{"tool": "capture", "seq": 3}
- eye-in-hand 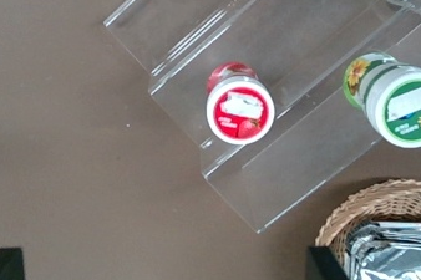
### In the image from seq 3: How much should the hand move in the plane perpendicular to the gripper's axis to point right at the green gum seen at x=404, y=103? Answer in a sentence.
I'd say 14.8 cm to the right and 1.9 cm up.

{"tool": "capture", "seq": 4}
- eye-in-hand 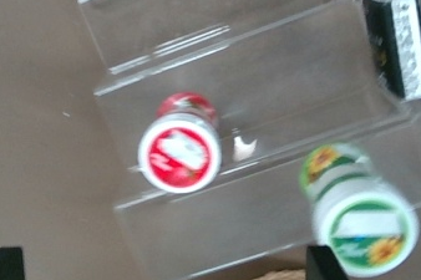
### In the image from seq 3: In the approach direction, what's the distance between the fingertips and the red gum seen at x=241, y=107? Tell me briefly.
23.8 cm ahead.

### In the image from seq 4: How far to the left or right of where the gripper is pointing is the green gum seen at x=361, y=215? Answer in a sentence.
That's 10.2 cm to the right.

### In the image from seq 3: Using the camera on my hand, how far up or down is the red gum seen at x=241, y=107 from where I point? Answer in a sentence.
I'd say 0.5 cm up.

